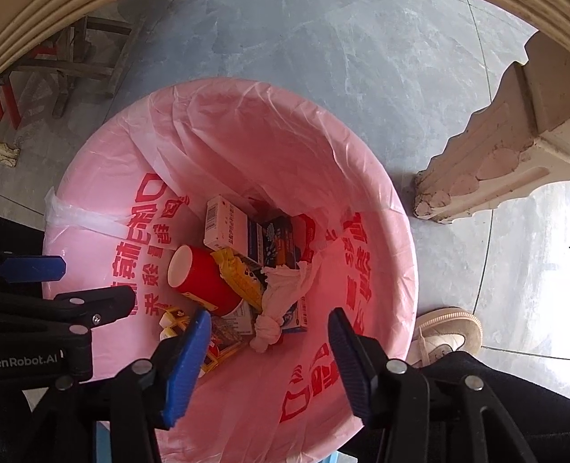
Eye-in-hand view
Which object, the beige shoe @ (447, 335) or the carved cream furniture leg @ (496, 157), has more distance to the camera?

the beige shoe

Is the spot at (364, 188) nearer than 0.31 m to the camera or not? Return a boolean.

true

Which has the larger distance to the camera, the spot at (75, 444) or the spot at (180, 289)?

the spot at (180, 289)

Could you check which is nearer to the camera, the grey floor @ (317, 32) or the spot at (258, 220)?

the spot at (258, 220)

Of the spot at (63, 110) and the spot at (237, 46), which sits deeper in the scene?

the spot at (63, 110)

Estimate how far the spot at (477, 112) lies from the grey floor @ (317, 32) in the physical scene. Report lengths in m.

about 0.402 m

